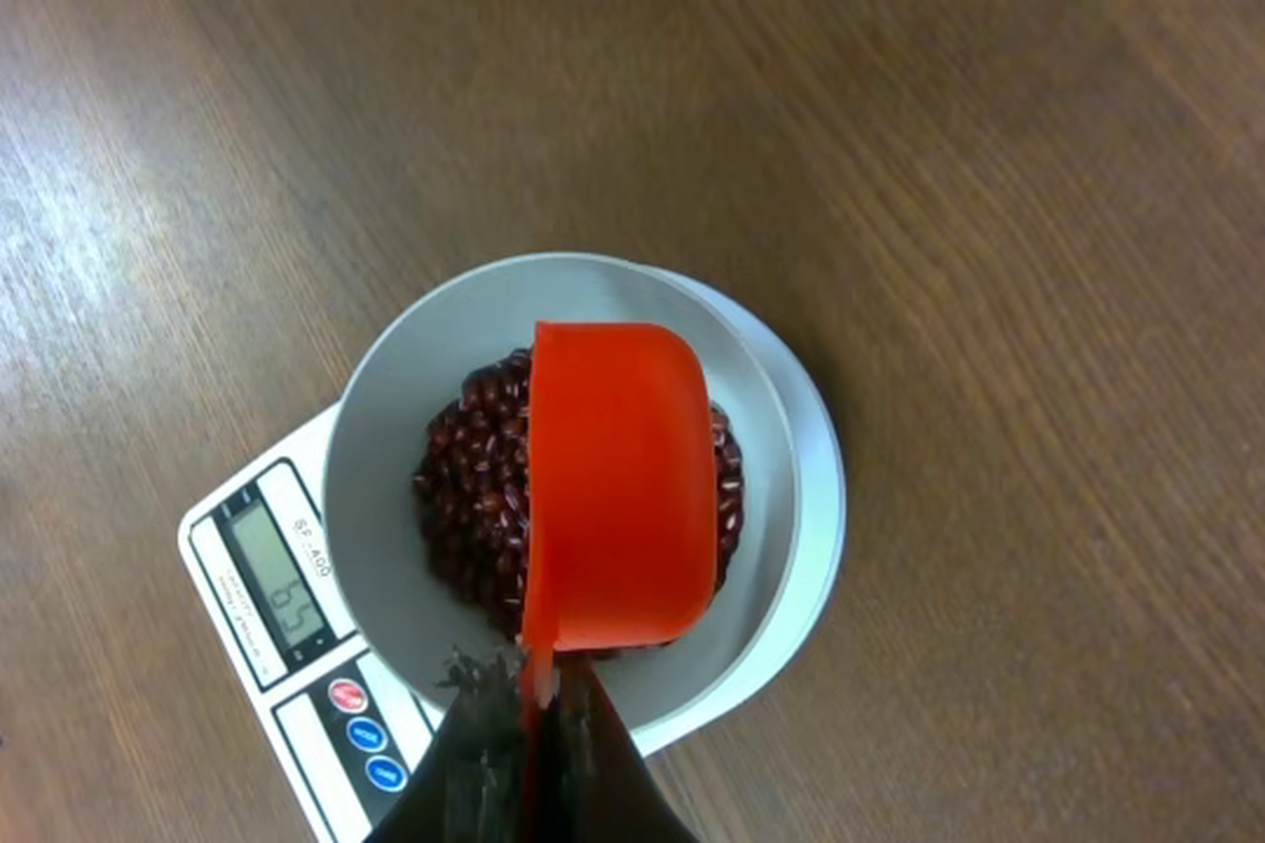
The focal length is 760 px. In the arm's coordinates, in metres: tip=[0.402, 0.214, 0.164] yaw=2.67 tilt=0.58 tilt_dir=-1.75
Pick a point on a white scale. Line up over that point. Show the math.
White scale: pixel (347, 722)
Where the gripper would land: (639, 581)
Offset right in the image: about -0.099 m
Offset up in the image: about -0.050 m
Image right, in the arm's axes = (cos(yaw), sin(yaw)) = (cos(2.67), sin(2.67)) = (-0.891, 0.454)
Image up, in the arm's axes = (-sin(yaw), cos(yaw)) = (-0.454, -0.891)
Move = offset right * image right + offset up * image up = -0.099 * (-0.891, 0.454) + (-0.050) * (-0.454, -0.891) = (0.111, 0.000) m
Target = tip + move = (0.402, 0.214) + (0.111, 0.000) = (0.513, 0.214) m
Length of the move = sqrt(0.111^2 + 0.000^2) = 0.111 m
Already lined up (within 0.02 m)? 0.111 >= 0.02, so no
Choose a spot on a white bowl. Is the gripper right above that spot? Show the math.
White bowl: pixel (455, 331)
Where the gripper would land: (639, 581)
Offset right in the image: about -0.046 m
Offset up in the image: about 0.073 m
Image right, in the arm's axes = (cos(yaw), sin(yaw)) = (cos(2.67), sin(2.67)) = (-0.891, 0.454)
Image up, in the arm's axes = (-sin(yaw), cos(yaw)) = (-0.454, -0.891)
Move = offset right * image right + offset up * image up = -0.046 * (-0.891, 0.454) + 0.073 * (-0.454, -0.891) = (0.008, -0.086) m
Target = tip + move = (0.402, 0.214) + (0.008, -0.086) = (0.410, 0.128) m
Length of the move = sqrt(0.008^2 + (-0.086)^2) = 0.086 m
Lined up (within 0.02 m)? 0.086 >= 0.02, so no
